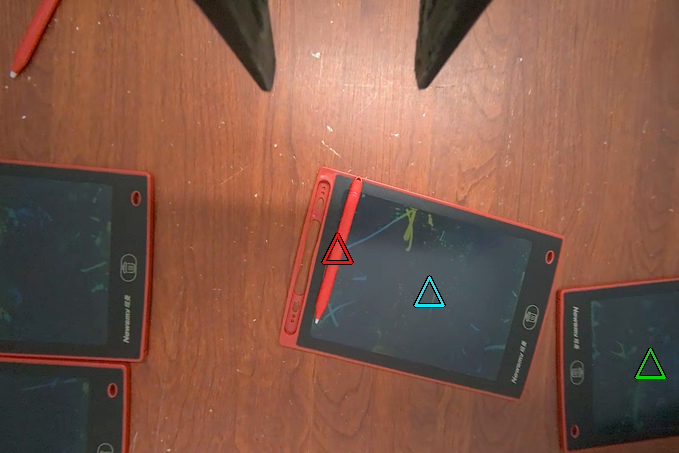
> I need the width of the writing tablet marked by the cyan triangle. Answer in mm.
142 millimetres
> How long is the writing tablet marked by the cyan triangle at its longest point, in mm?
223 millimetres
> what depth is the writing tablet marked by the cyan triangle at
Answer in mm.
238 millimetres
